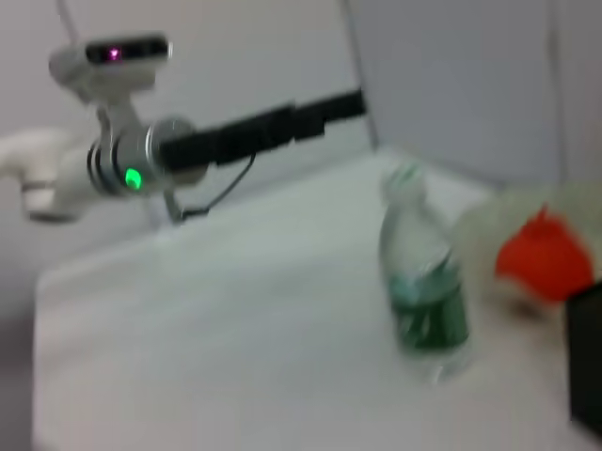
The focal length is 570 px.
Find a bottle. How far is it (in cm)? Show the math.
Pixel: (423, 282)
Edges: (384, 281), (458, 264)
Apparent size = sqrt((458 - 384)**2 + (281 - 264)**2) = 76 px
True size ~ 5.9 cm
Distance from the camera = focal length * true size / apparent size = 570 * 5.9 / 76 = 44.2 cm
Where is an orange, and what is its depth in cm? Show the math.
Pixel: (544, 258)
Edges: (523, 288), (577, 236)
Apparent size = sqrt((577 - 523)**2 + (288 - 236)**2) = 75 px
True size ~ 6.9 cm
Distance from the camera = focal length * true size / apparent size = 570 * 6.9 / 75 = 52.4 cm
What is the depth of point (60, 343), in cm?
64.9
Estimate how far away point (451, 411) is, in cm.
43.0
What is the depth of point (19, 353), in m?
0.855
